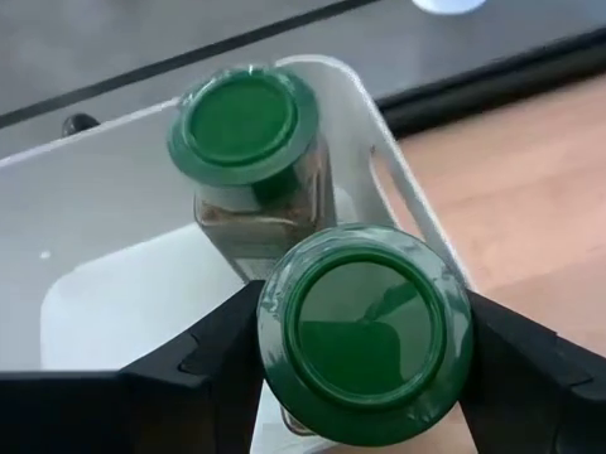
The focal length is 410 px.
As seen in the picture, which way should the gripper move horizontally to close the gap between itself and the white tray at column 90, row 227?
Answer:
Left
Compared to the green-lidded jar, is the white tray at column 90, row 227 more to the left or to the right in this photo?
Answer:
Left
To drag the white tray at column 90, row 227 across to the green-lidded jar, does it go up or down in the image?
Answer:
Down
Looking at the green-lidded jar, would the white tray at column 90, row 227 have to come closer to the camera or go farther from it to end up there?
Answer:
Closer
